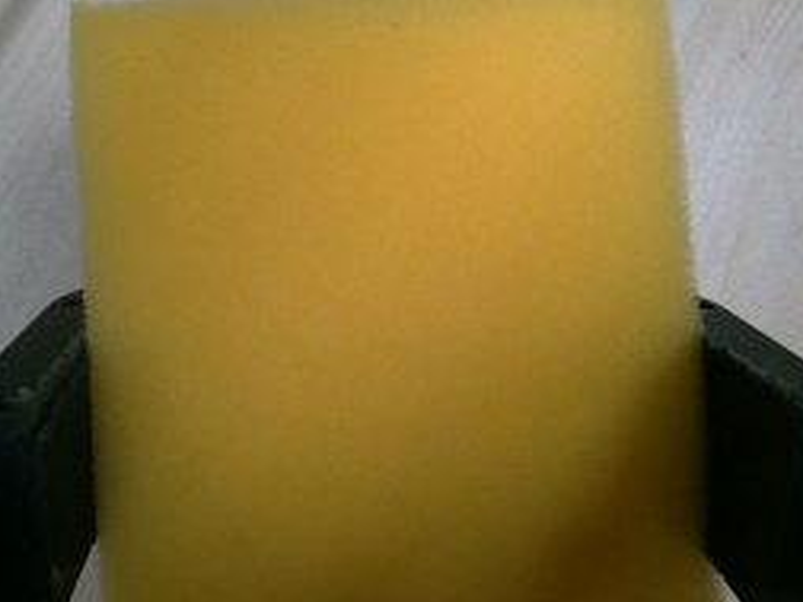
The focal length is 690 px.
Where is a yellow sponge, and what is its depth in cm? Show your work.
Location: (393, 316)
Edge pixels: (91, 345), (693, 312)
Apparent size = √((693 - 91)² + (345 - 312)²) = 603 px
Actual size ≈ 7.0 cm
Depth = focal length × actual size / apparent size = 690 × 7.0 / 603 = 8.0 cm
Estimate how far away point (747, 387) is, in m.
0.074
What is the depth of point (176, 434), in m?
0.077
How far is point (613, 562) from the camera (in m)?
0.078
